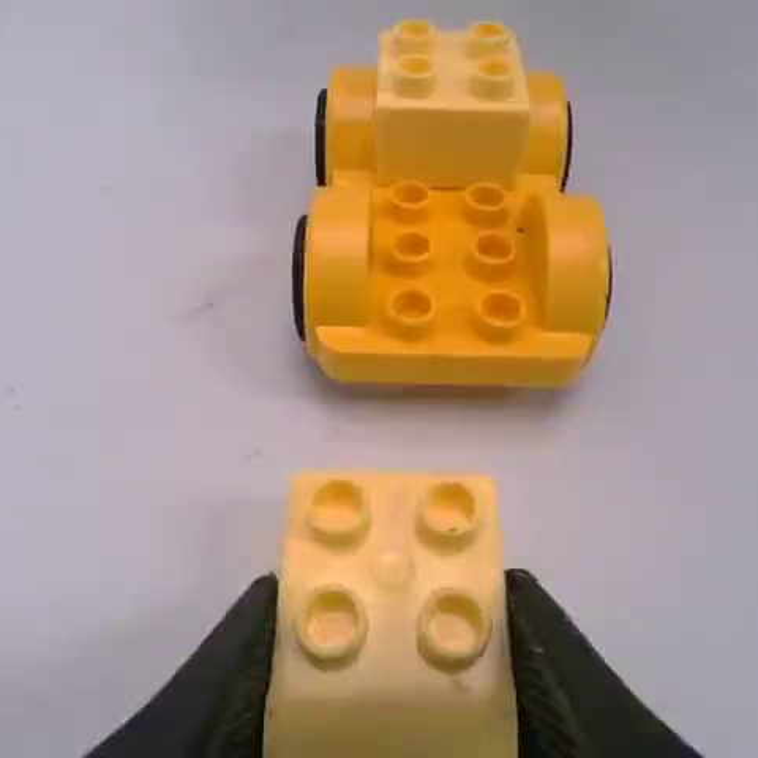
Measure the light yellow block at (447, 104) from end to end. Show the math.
True size ≈ 3.1 cm
Edge pixels: (376, 104), (529, 104)
Size in the image = 529 - 376 = 153 px
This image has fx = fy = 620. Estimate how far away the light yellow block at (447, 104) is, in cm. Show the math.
Depth = focal length * true size / size in the image = 620 * 3.1 / 153 = 12.6 cm
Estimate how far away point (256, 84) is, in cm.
20.0
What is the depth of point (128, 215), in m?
0.161
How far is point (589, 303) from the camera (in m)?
0.112
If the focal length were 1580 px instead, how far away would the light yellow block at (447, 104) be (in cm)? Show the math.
Depth = focal length * true size / size in the image = 1580 * 3.1 / 153 = 32.0 cm
